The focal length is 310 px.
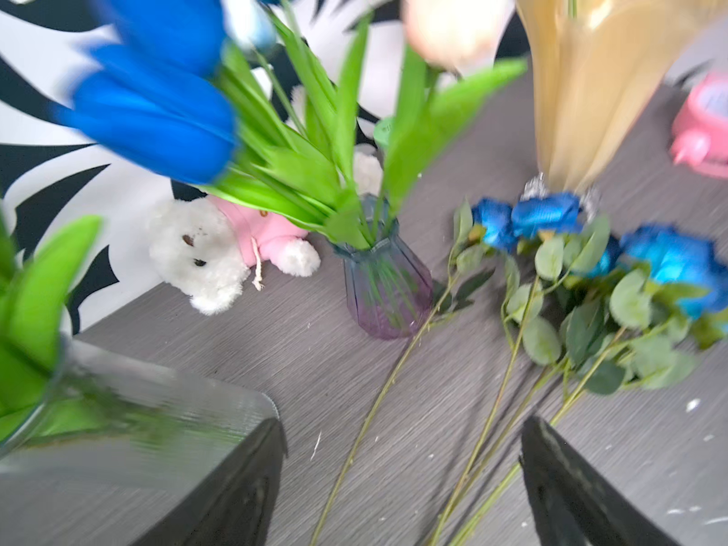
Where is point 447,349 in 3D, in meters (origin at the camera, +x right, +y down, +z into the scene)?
(0.090, 0.076, 0.319)

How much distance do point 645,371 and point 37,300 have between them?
0.39m

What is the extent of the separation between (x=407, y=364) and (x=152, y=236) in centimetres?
34.0

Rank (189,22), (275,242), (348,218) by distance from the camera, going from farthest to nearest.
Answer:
(275,242)
(348,218)
(189,22)

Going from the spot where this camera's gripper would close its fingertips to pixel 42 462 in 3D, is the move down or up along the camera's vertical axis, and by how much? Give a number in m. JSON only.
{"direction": "down", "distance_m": 0.050}

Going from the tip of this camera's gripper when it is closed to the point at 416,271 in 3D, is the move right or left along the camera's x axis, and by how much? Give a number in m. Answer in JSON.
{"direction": "right", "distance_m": 0.043}

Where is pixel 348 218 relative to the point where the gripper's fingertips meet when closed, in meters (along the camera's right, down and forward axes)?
(-0.020, -0.083, 0.115)

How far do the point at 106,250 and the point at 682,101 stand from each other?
84.6cm

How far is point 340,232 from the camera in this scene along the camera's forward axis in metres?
0.22

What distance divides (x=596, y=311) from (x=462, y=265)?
5.14 inches

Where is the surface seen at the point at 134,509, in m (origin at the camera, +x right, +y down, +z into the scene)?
(-0.226, 0.221, 0.339)

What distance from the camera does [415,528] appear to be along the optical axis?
255 mm

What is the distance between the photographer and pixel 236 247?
1.329 feet

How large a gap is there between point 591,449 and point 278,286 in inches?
14.96

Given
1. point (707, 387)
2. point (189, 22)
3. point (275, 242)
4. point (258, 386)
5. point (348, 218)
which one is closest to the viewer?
point (189, 22)

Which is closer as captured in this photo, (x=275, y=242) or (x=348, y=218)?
(x=348, y=218)

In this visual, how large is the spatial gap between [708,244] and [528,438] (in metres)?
0.25

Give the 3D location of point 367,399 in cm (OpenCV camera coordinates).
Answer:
(0.6, 12.2, 32.0)

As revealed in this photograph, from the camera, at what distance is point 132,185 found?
0.43 m

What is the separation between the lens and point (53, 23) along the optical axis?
12.48 inches

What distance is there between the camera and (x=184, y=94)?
0.341 feet

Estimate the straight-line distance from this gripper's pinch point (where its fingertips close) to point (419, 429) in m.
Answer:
0.22

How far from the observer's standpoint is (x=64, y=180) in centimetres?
39.4

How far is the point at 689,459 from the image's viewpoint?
217 millimetres

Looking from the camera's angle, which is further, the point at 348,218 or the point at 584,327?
the point at 584,327

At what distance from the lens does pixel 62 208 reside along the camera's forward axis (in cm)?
41.0
